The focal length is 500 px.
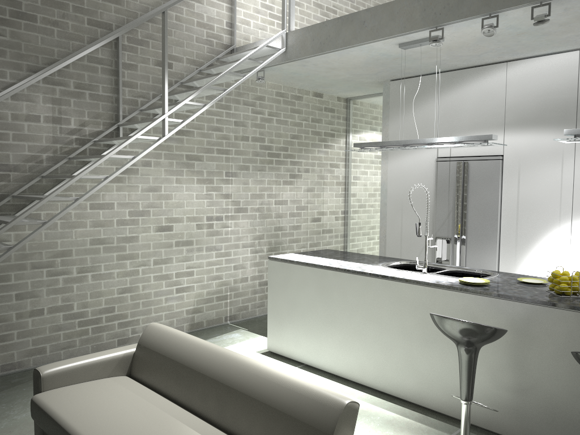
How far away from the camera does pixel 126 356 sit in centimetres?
345

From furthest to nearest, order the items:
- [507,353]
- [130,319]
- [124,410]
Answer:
[130,319] → [507,353] → [124,410]

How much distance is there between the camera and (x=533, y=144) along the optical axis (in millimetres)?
5000

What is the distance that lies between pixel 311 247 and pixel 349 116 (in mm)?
2030

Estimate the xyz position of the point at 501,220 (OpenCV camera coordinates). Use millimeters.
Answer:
(2214, 33, 5256)

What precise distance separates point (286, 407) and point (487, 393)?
5.73ft

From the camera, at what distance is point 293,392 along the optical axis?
247 cm

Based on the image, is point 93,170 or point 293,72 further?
point 293,72

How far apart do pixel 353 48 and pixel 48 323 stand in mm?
3848

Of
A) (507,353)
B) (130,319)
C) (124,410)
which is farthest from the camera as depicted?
(130,319)

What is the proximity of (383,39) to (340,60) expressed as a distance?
840 mm

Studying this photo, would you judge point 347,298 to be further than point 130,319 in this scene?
No

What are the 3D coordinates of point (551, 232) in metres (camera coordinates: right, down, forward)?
(2.56, 0.15, 4.91)

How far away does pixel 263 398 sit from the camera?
2557 mm

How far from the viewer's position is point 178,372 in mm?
3077

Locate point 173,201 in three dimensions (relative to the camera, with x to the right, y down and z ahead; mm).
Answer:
(-1275, -177, 5503)

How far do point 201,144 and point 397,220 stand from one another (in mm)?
2515

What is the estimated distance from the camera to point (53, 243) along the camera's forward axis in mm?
4639

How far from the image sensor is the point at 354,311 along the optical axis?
4274 millimetres

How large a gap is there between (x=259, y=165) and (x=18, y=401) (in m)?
3.65

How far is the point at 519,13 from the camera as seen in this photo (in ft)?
12.4

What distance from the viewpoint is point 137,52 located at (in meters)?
5.11

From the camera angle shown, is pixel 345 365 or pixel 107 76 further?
pixel 107 76
